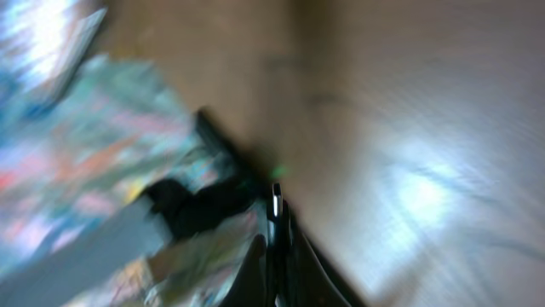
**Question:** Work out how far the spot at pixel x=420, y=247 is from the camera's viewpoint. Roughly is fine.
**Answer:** 27 cm.

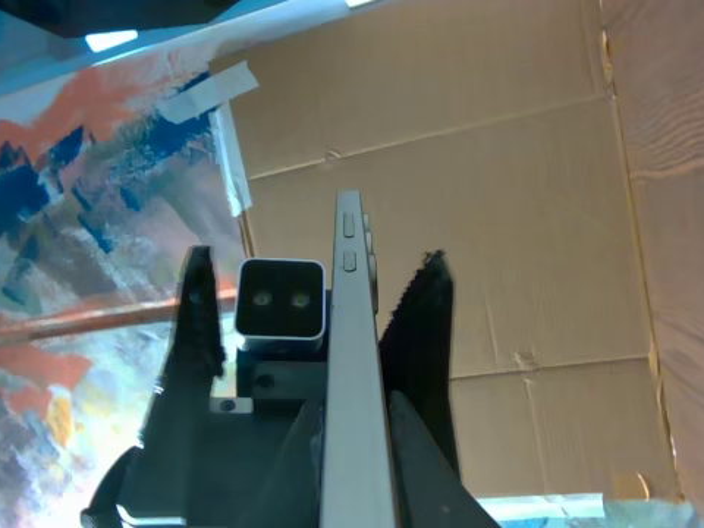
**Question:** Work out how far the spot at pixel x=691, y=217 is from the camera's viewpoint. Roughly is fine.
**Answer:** 51 cm.

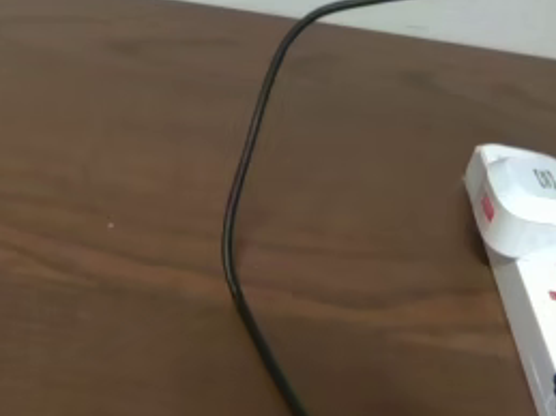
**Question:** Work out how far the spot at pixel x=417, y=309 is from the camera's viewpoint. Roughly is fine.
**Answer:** 35 cm.

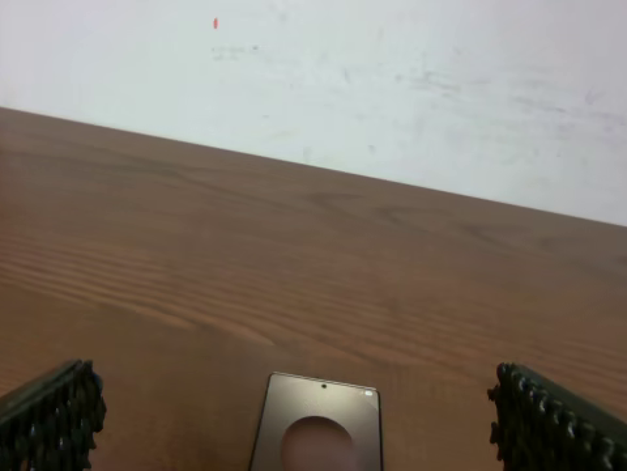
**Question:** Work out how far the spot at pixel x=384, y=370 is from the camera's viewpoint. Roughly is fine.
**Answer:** 32 cm.

